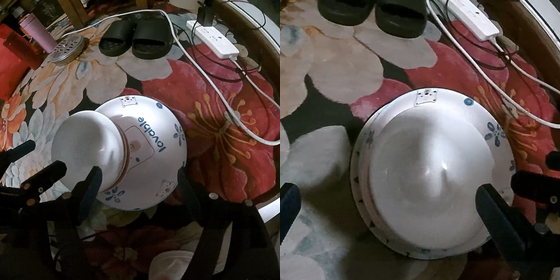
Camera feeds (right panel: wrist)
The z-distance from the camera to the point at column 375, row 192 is 187 mm.
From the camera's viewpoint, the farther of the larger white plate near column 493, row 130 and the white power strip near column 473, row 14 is the white power strip.
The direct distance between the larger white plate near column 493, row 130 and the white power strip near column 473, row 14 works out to 332 mm.
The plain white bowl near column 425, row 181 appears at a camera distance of 227 mm.
